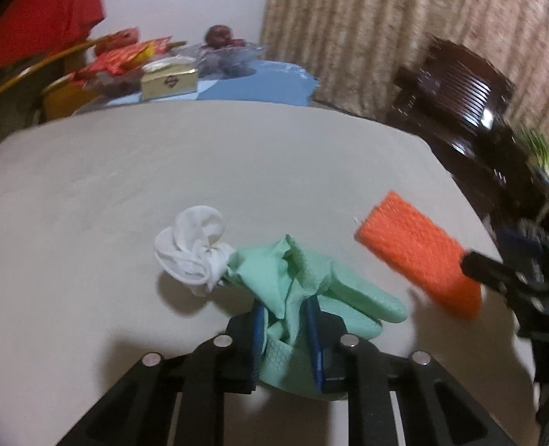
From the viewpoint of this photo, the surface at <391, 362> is 6.3 centimeters away.
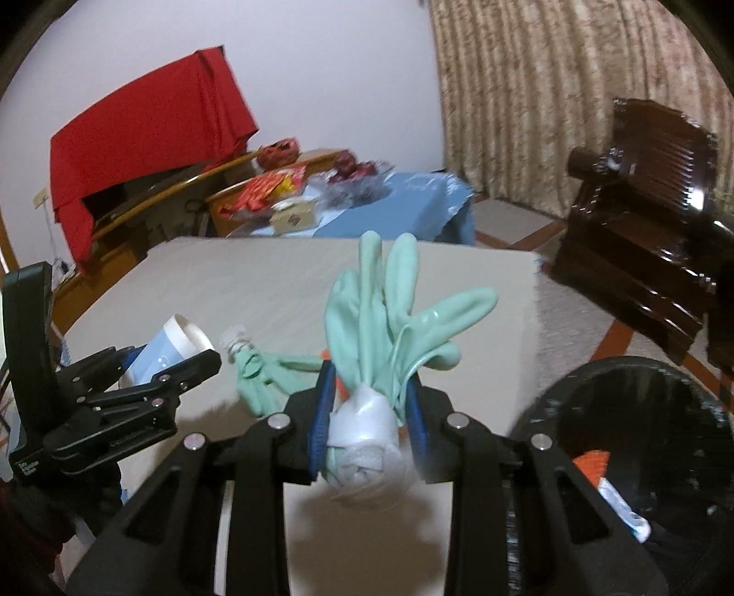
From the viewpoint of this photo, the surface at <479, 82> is 156.8 centimeters away.
